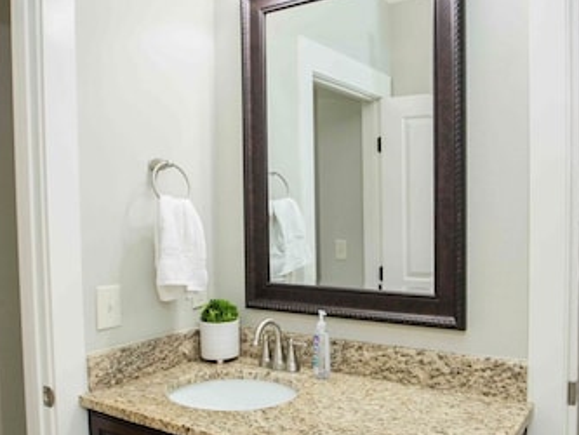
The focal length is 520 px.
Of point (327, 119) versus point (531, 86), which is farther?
point (327, 119)

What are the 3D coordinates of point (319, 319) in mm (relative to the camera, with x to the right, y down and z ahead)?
(102, 325, 1653)

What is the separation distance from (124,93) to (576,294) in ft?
4.72

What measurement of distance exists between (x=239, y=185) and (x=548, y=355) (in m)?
1.17

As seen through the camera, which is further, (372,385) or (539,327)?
(372,385)

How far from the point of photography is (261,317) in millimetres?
1869

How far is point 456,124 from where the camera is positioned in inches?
55.2

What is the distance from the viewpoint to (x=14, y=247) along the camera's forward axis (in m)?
2.67

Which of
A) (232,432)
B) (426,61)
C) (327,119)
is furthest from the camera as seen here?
(327,119)

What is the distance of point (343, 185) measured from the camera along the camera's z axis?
1.73m

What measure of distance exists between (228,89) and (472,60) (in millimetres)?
900

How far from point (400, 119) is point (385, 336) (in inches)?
26.2

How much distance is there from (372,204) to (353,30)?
55 centimetres

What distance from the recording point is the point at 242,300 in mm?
1917

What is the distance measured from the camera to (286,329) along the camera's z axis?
1.80 m

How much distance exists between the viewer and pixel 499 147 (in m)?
1.36

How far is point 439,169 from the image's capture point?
144cm

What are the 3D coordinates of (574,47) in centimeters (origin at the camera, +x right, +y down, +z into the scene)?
(73, -44, 127)

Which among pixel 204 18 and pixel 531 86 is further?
pixel 204 18

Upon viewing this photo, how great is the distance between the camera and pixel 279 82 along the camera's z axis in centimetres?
184

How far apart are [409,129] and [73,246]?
3.33 ft

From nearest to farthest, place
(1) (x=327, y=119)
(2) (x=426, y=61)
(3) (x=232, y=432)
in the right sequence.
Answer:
(3) (x=232, y=432) < (2) (x=426, y=61) < (1) (x=327, y=119)

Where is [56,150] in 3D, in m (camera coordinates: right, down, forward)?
(-0.62, -0.18, 1.53)
